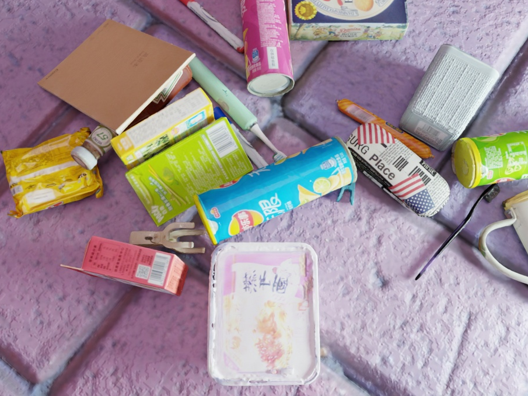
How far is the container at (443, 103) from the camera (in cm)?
76.1
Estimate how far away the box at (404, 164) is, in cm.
75.7
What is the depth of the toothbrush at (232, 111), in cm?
78.0
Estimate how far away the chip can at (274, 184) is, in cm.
71.1
